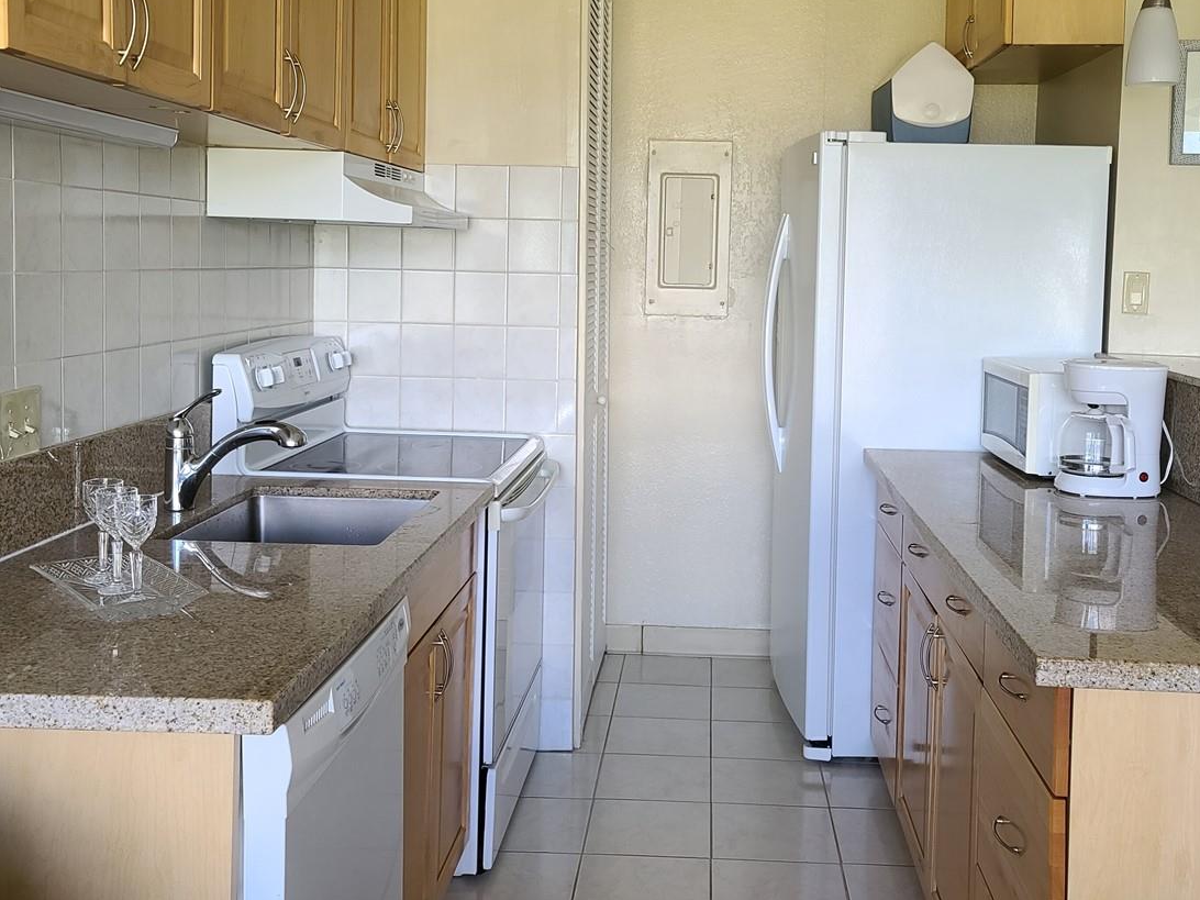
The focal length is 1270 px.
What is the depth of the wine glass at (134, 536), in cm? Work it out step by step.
Edges: (152, 494), (131, 593)
True size ≈ 15.1 cm
Size in pixels = √((152 - 131)² + (593 - 494)²) = 101 px
Depth = focal length · true size / size in pixels = 1270 · 15.1 / 101 = 189.9 cm
